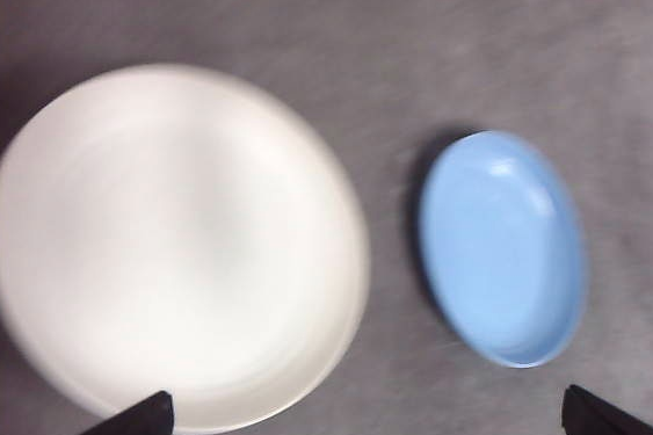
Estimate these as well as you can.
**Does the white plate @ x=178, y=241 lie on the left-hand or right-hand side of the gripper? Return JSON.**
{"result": "left"}

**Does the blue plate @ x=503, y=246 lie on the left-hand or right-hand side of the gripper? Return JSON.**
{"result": "right"}

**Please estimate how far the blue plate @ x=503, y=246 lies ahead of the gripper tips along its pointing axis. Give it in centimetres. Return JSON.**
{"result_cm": 34.0}

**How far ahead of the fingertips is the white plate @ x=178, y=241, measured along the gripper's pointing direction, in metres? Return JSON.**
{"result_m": 0.187}

